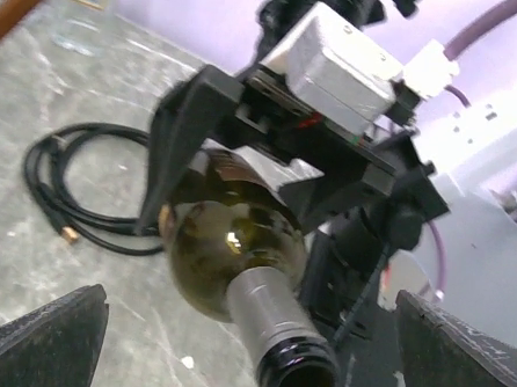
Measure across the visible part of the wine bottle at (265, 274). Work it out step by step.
Actual span ≈ 6.3 cm
Endpoints: (211, 318), (304, 243)
Span in pixels = √((304 − 211)² + (318 − 243)²) = 119 px
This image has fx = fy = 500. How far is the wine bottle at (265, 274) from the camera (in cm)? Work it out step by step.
Depth = focal length × actual span / span in pixels = 500 × 6.3 / 119 = 26.5 cm
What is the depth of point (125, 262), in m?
0.441
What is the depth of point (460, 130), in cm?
42.2
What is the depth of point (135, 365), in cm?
38.8
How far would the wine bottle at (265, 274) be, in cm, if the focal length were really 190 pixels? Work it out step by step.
Depth = focal length × actual span / span in pixels = 190 × 6.3 / 119 = 10.1 cm
